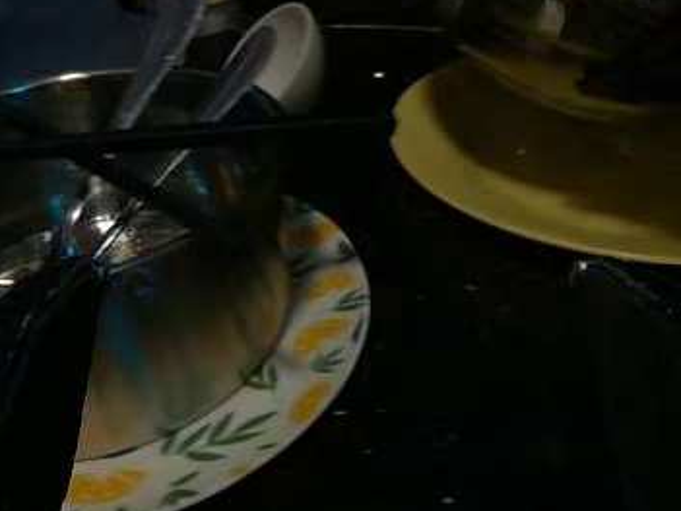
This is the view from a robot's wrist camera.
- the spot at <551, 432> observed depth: 0.25 m
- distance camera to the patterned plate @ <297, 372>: 0.27 m
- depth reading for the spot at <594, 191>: 0.34 m
